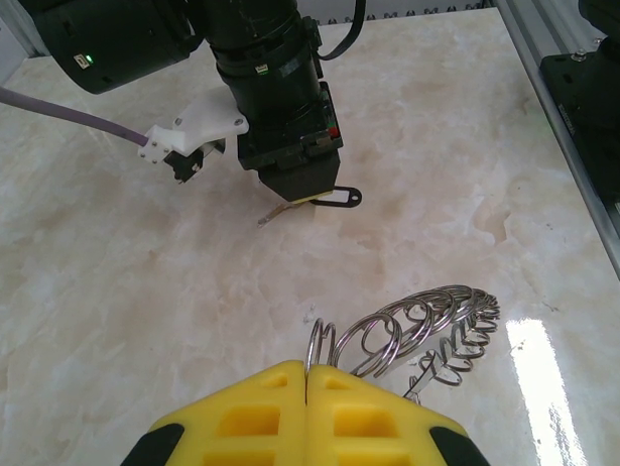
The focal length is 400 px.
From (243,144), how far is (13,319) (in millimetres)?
252

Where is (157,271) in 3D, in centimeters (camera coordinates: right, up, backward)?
(-12.9, -3.3, -33.3)

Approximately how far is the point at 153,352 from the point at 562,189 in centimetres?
34.9

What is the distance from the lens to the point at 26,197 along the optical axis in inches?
16.42

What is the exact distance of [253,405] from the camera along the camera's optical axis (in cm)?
7.0

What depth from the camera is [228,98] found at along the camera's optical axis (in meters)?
0.269

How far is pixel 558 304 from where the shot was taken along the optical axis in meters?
0.270

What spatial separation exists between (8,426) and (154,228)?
18.2 centimetres

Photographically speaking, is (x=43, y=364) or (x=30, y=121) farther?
(x=30, y=121)

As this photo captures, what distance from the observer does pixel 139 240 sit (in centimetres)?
35.7

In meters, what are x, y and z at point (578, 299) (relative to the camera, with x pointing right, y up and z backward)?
(0.183, -0.045, -0.270)

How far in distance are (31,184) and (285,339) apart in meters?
0.352

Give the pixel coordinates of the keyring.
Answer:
[421, 322]

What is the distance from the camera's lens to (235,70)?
8.74 inches

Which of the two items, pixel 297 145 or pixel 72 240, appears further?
pixel 72 240

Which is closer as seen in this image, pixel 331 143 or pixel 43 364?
pixel 331 143

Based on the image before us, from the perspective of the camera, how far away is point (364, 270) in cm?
30.7

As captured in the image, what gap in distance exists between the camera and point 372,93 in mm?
443
